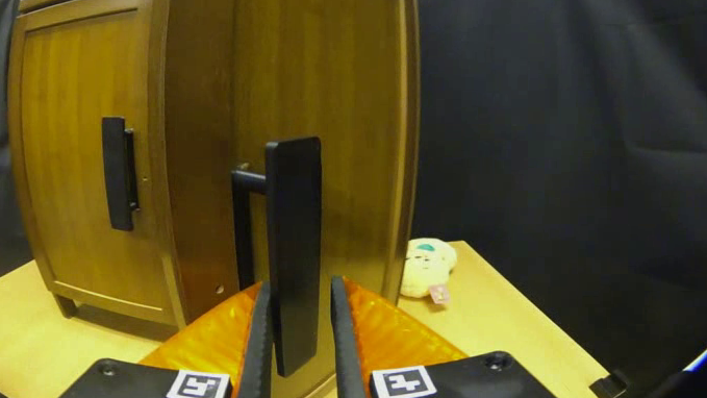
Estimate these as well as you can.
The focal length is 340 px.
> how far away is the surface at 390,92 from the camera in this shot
Its depth is about 31.3 centimeters.
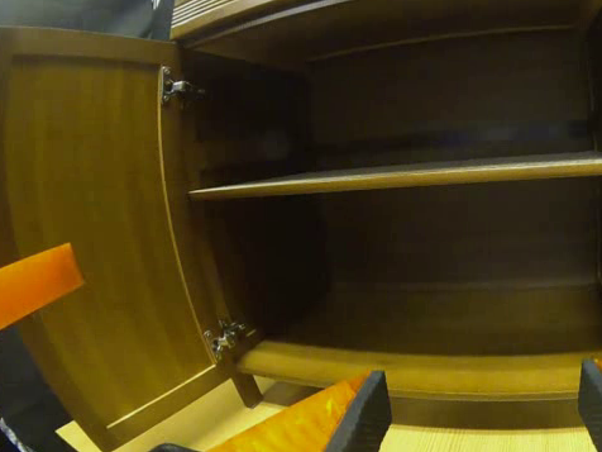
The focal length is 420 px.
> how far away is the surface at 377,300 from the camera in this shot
Its depth is about 75.5 centimeters.
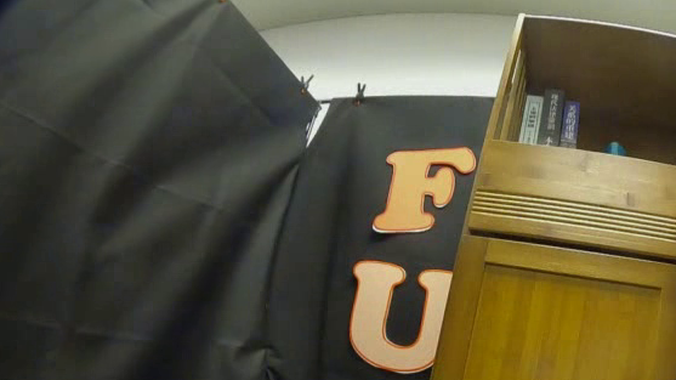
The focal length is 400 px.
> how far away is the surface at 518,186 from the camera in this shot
Its depth is about 45.2 centimeters.
